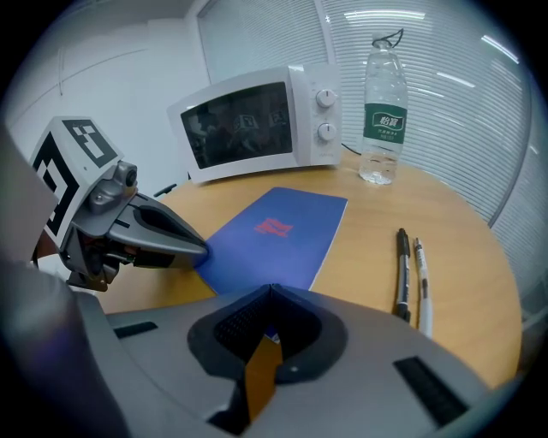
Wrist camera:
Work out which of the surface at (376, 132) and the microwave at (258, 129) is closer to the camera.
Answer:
the surface at (376, 132)
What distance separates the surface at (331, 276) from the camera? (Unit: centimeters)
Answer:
about 11.0 centimeters
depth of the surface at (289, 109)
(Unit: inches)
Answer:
about 9.2 inches
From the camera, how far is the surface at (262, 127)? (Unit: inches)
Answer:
about 10.5 inches
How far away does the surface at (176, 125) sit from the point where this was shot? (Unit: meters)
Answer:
about 0.250 meters
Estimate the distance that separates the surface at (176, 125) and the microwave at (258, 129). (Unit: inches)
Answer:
about 8.9 inches
